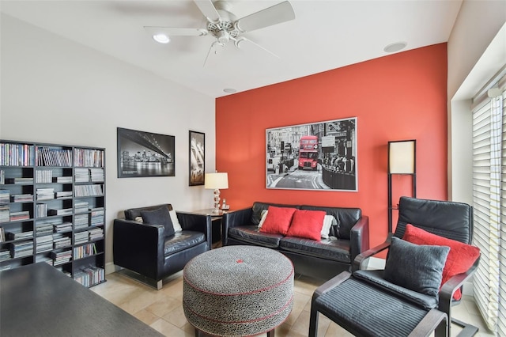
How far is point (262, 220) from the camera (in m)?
3.60
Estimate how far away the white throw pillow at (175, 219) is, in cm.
346.9
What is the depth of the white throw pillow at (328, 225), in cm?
314.6
